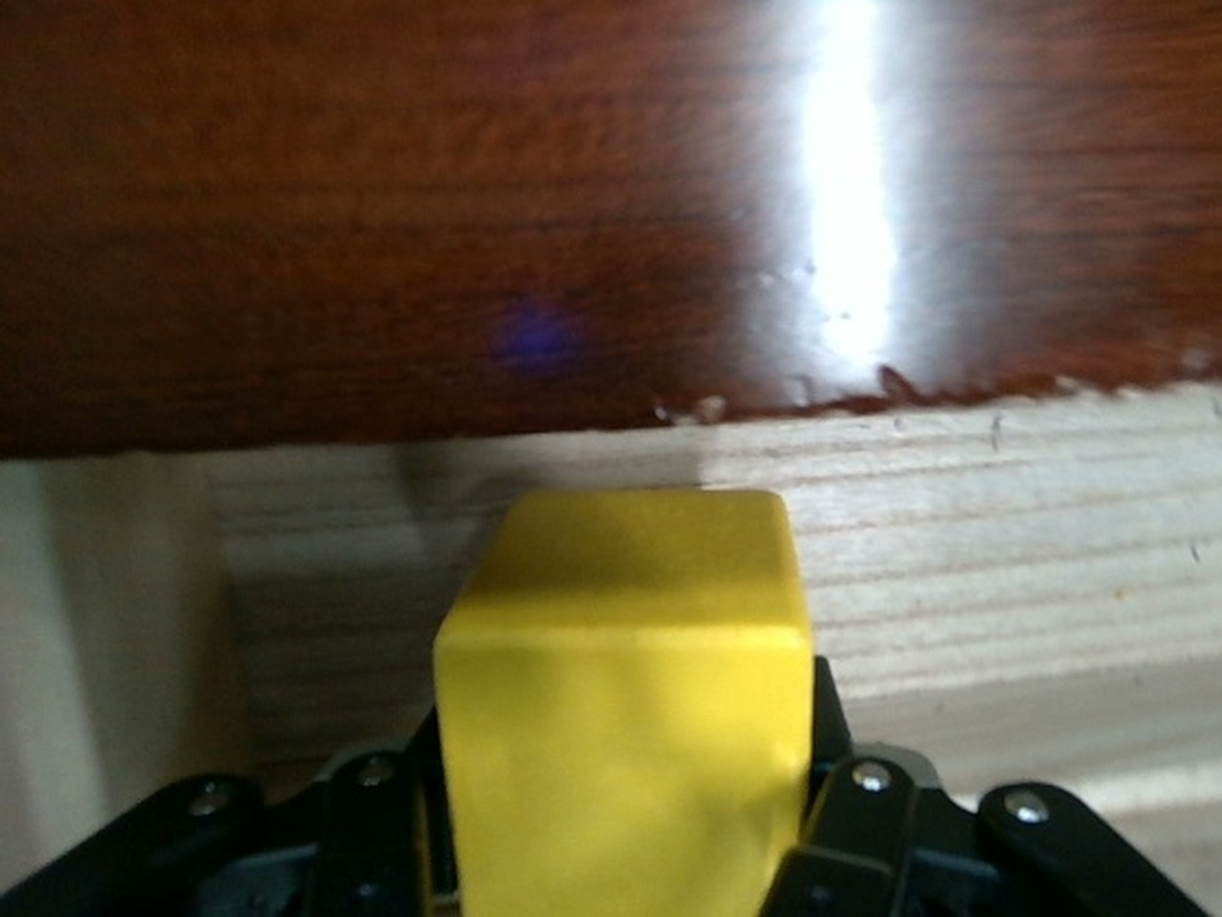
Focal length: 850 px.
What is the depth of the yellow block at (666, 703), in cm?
11.5
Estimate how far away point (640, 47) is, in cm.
8.9
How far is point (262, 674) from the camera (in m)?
0.183
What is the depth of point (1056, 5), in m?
0.093
